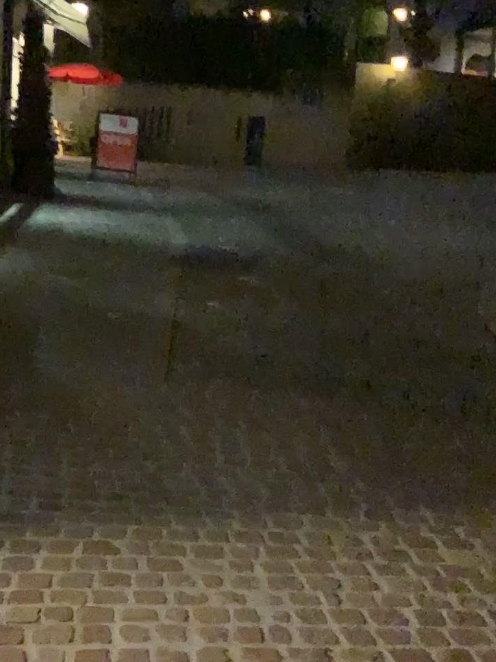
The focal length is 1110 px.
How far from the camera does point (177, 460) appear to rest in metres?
4.04

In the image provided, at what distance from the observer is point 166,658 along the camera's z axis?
2668 millimetres

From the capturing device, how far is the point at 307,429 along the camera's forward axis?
453cm

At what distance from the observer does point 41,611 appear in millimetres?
2857

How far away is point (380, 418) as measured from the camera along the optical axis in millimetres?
4766

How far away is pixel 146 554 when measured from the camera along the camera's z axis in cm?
325

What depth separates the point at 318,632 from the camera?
2854mm

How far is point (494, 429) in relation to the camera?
15.6 ft
